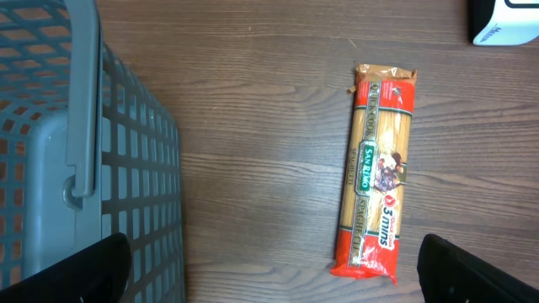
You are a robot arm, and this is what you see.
1. How much farther forward along the gripper's axis is the grey basket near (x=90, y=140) than the fingertips? No need to be exact.
Estimated 8 cm.
2. Could you tell me how far to the left or right the grey basket is from the fingers? No need to be exact.
Estimate: 11 cm to the left.
